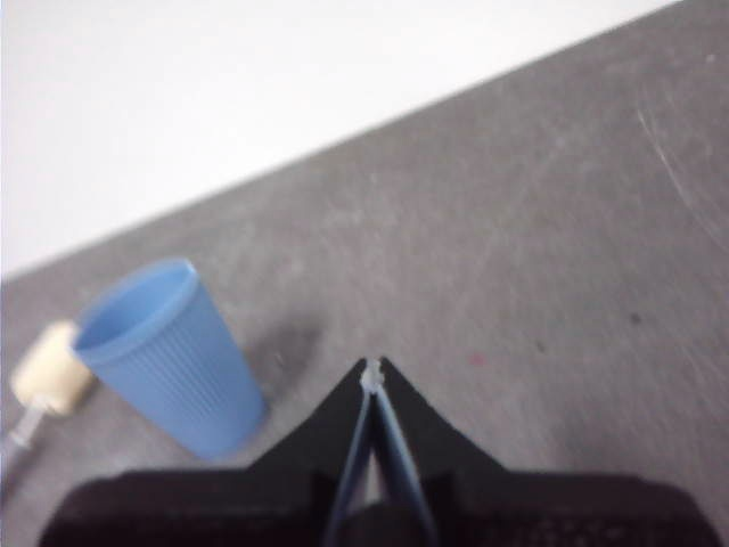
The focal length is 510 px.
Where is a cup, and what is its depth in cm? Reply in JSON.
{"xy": [171, 353], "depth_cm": 28.3}
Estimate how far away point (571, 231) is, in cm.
35.7
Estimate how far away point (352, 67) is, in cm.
70.5
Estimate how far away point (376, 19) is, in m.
0.670
